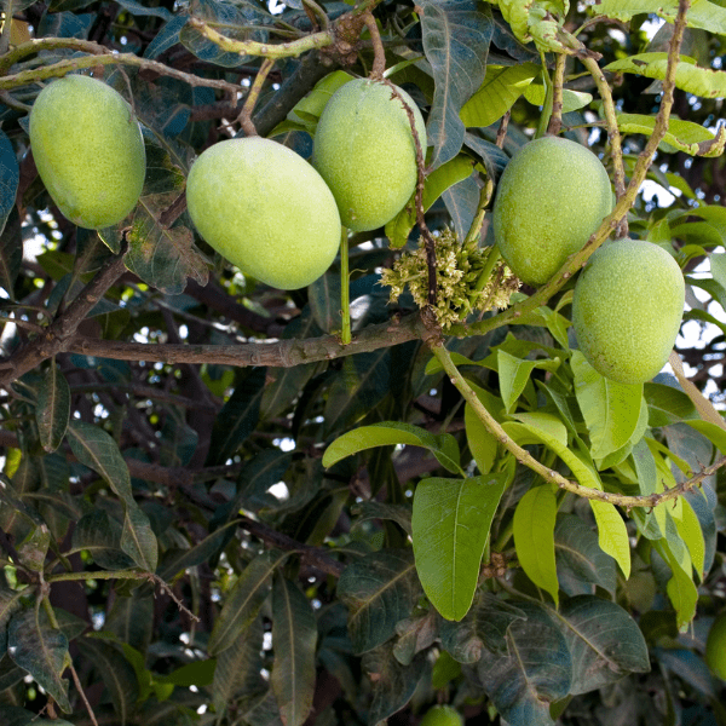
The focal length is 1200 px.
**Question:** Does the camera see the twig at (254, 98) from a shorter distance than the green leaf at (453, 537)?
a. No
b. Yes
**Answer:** b.

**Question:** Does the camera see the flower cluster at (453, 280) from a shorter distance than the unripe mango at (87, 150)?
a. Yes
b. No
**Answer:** b.

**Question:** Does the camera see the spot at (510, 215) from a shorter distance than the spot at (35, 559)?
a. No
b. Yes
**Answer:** b.

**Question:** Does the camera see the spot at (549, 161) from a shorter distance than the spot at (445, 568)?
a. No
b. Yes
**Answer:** b.

